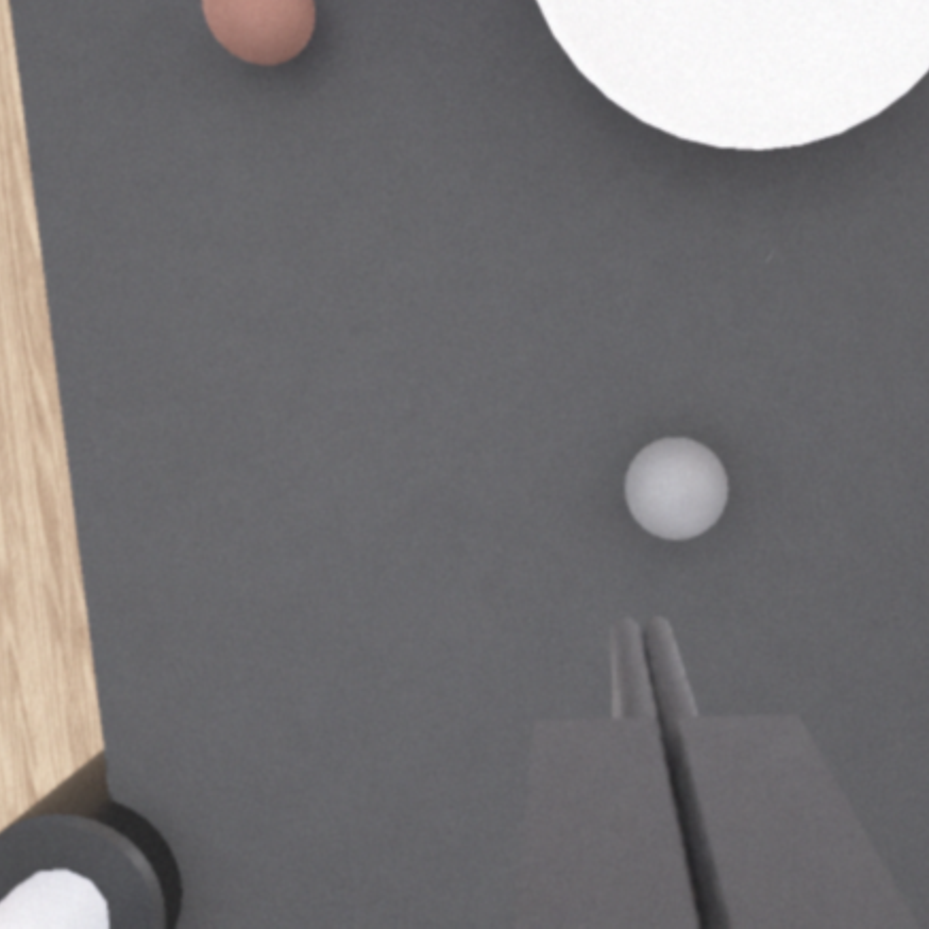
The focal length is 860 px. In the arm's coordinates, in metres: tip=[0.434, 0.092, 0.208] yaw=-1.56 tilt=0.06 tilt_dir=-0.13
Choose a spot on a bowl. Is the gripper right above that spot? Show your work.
Bowl: pixel (755, 9)
Spot straight below the gripper: (597, 491)
Gap right in the image ~ 0.072 m
Gap up in the image ~ 0.207 m
Image right, in the arm's axes = (cos(yaw), sin(yaw)) = (cos(-1.56), sin(-1.56)) = (0.011, -1.000)
Image up, in the arm's axes = (-sin(yaw), cos(yaw)) = (1.000, 0.011)
Move = gap right * image right + gap up * image up = 0.072 * (0.011, -1.000) + 0.207 * (1.000, 0.011) = (0.208, -0.070) m
Target = tip + move = (0.434, 0.092) + (0.208, -0.070) = (0.642, 0.022) m
Length of the move = sqrt(0.208**2 + (-0.070)**2) = 0.219 m
Lined up (within 0.02 m)? 0.219 >= 0.02, so no
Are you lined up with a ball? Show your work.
Ball: pixel (677, 487)
Spot straight below the gripper: (597, 491)
Gap right in the image ~ 0.030 m
Gap up in the image ~ 0.007 m
Image right, in the arm's axes = (cos(yaw), sin(yaw)) = (cos(-1.56), sin(-1.56)) = (0.011, -1.000)
Image up, in the arm's axes = (-sin(yaw), cos(yaw)) = (1.000, 0.011)
Move = gap right * image right + gap up * image up = 0.030 * (0.011, -1.000) + 0.007 * (1.000, 0.011) = (0.007, -0.030) m
Target = tip + move = (0.434, 0.092) + (0.007, -0.030) = (0.441, 0.062) m
Length of the move = sqrt(0.007**2 + (-0.030)**2) = 0.031 m
Lined up (within 0.02 m)? 0.031 >= 0.02, so no
